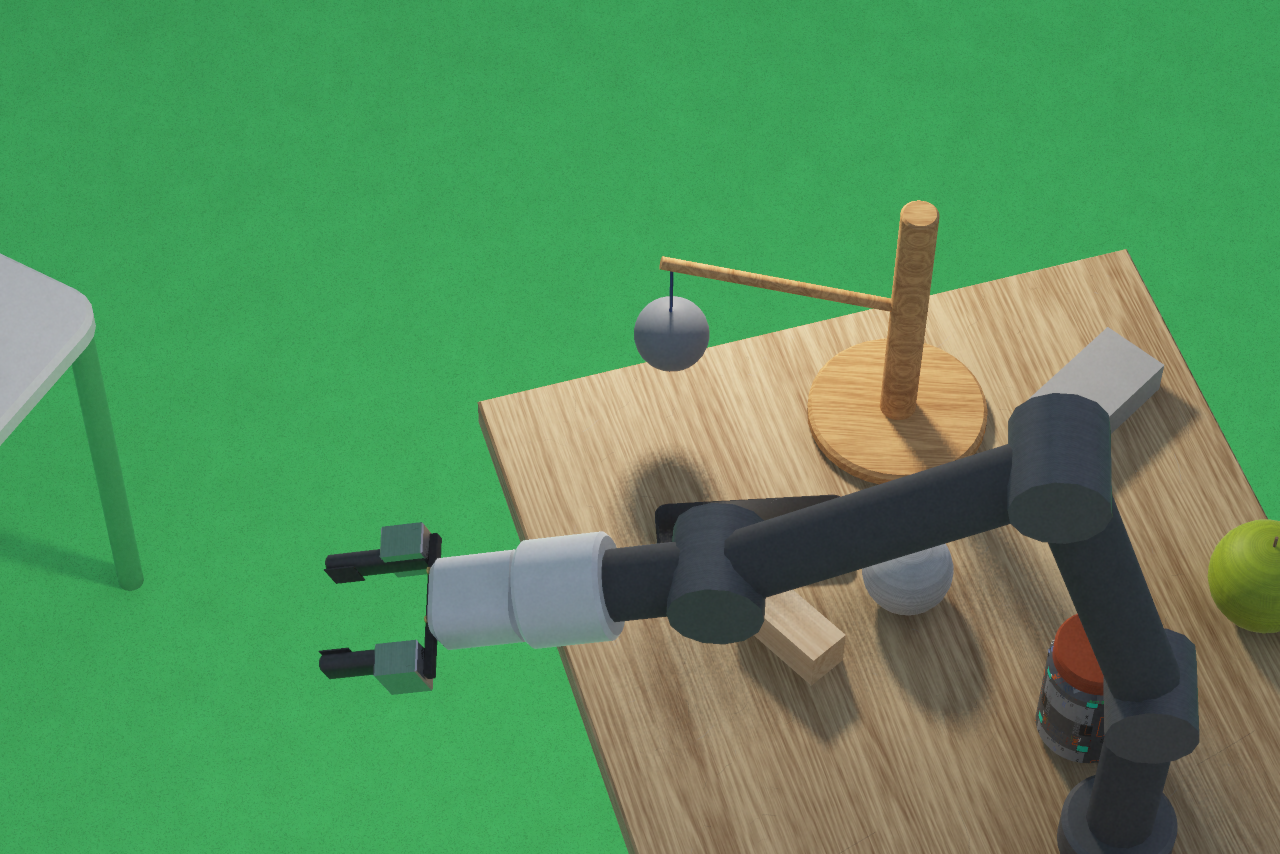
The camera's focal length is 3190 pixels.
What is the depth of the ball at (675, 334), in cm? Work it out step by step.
Physical size ≈ 5.5 cm
Opposite edges: (634, 334), (708, 334)
Size in pixels = 708 - 634 = 74 px
Distance = focal length × physical size / size in pixels = 3190 × 5.5 / 74 = 237.1 cm
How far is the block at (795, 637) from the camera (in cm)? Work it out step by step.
Physical size ≈ 4.4 cm
Opposite edges: (779, 657), (818, 612)
Size in pixels = √((818 - 779)² + (657 - 612)²) = 60 px
Distance = focal length × physical size / size in pixels = 3190 × 4.4 / 60 = 233.9 cm
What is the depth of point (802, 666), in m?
2.302
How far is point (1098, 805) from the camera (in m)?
2.167
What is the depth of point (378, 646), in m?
2.038
